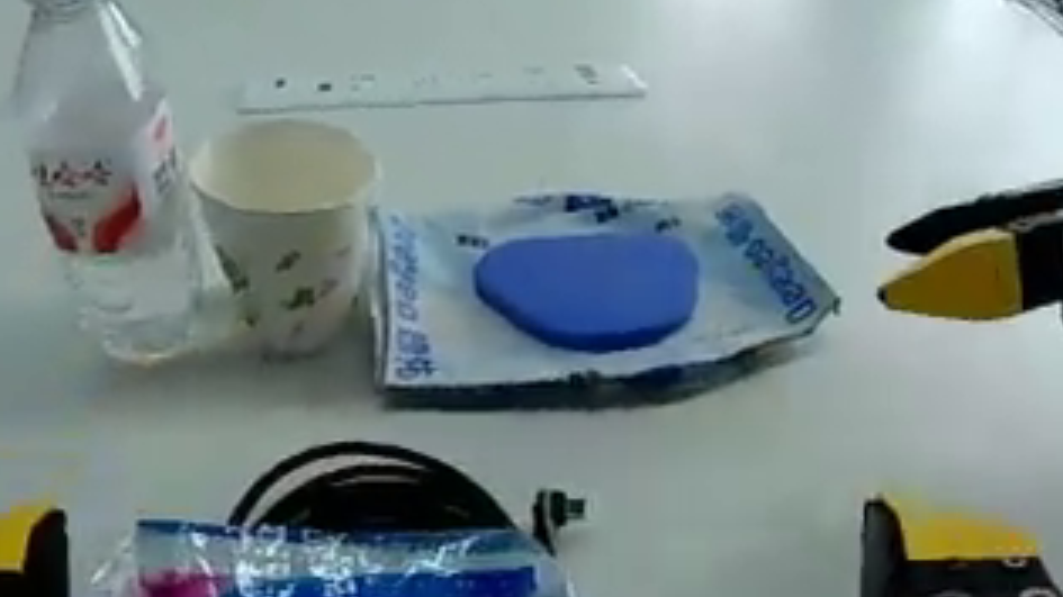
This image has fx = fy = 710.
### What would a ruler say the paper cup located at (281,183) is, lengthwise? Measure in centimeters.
9.1 cm

